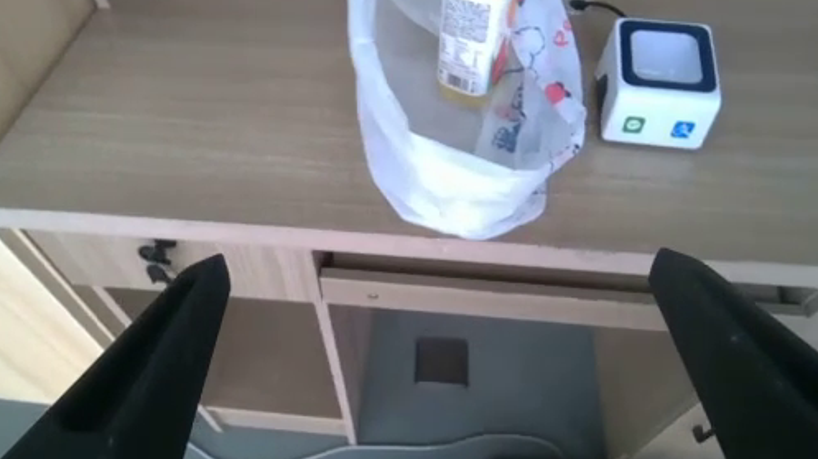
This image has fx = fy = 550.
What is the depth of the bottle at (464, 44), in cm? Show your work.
True span ~ 6.5 cm
Edge pixels: (440, 43), (508, 48)
Span in pixels = sqrt((508 - 440)**2 + (48 - 43)**2) = 68 px
Distance from the camera = focal length * true span / span in pixels = 550 * 6.5 / 68 = 52.6 cm
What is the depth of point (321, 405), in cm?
101.2
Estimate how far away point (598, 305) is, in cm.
55.8
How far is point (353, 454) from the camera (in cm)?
108.3
